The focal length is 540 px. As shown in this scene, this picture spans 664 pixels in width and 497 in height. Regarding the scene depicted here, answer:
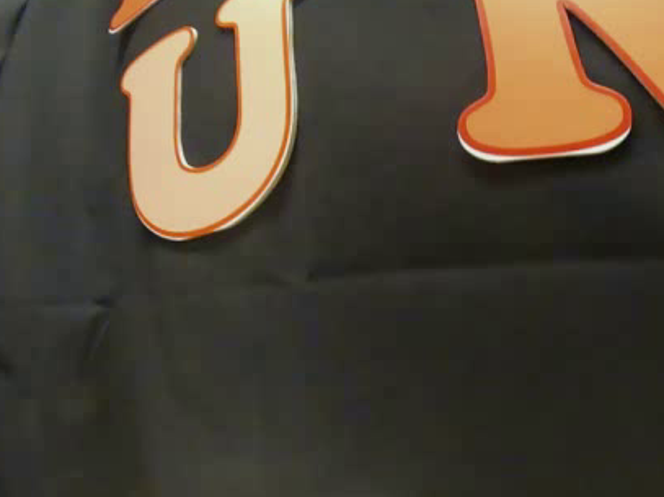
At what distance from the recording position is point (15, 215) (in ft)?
2.120

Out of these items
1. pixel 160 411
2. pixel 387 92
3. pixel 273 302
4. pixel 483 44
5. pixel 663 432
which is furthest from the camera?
pixel 160 411

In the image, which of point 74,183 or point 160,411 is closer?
point 160,411

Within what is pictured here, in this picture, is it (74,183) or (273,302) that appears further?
(74,183)

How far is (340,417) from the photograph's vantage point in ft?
1.298

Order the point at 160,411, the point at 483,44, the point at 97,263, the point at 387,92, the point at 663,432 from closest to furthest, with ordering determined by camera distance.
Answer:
the point at 663,432 < the point at 483,44 < the point at 387,92 < the point at 160,411 < the point at 97,263

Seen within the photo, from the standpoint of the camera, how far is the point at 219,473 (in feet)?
1.528

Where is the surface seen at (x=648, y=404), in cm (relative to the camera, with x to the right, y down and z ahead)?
(20.2, 10.1, 27.3)

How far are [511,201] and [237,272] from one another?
0.825 ft

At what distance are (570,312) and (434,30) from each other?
0.864 feet

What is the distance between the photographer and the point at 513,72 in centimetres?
33.9

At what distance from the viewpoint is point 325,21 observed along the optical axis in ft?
1.438

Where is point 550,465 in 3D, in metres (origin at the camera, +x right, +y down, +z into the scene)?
(0.151, 0.160, 0.303)

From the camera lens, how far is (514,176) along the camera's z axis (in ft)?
1.108

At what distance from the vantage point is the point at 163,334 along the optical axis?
52.4 centimetres

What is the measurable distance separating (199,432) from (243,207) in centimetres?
25.6

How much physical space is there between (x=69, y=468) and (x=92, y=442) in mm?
62

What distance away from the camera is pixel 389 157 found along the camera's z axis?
392mm

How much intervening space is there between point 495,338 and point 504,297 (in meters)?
0.032

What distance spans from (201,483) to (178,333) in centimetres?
18.1

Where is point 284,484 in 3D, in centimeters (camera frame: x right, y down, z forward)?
(-4.4, 23.6, 41.9)

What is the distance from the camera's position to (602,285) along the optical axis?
0.984 feet
